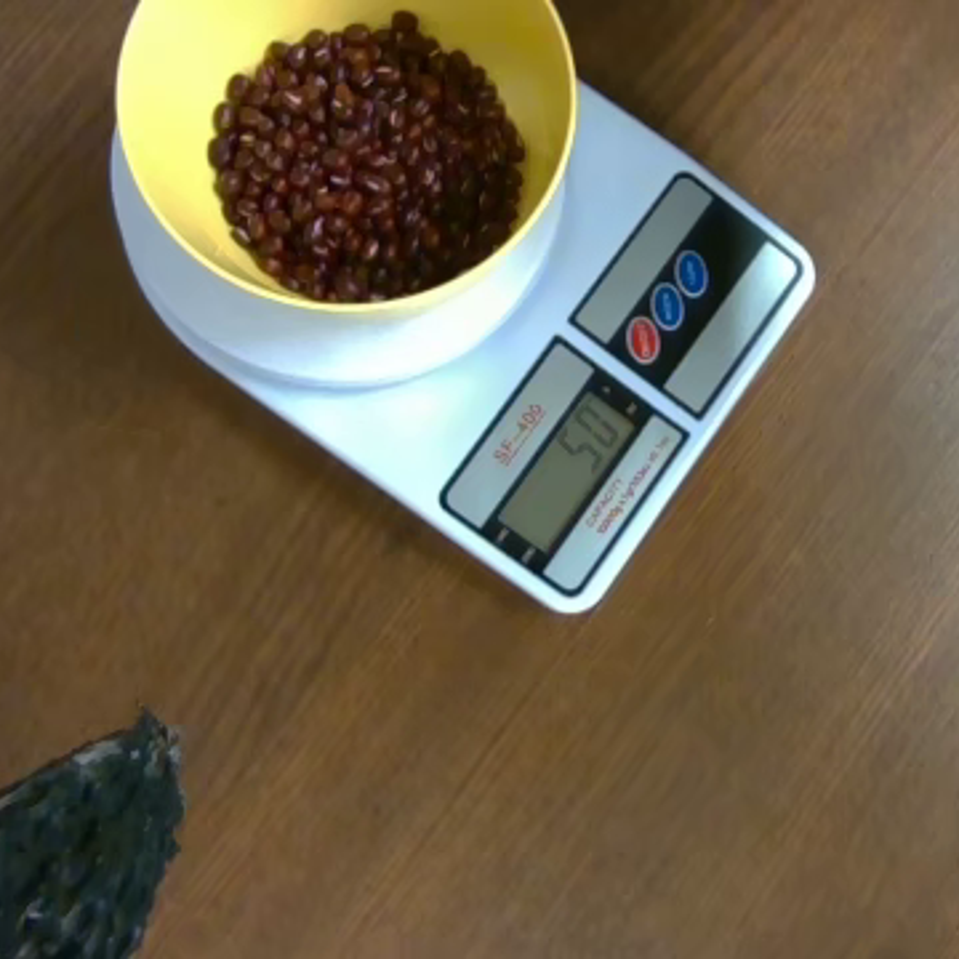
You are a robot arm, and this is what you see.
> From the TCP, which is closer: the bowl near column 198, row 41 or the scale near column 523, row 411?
the scale
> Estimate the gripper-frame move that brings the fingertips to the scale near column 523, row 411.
left: 2.2 cm, down: 3.2 cm and forward: 19.3 cm
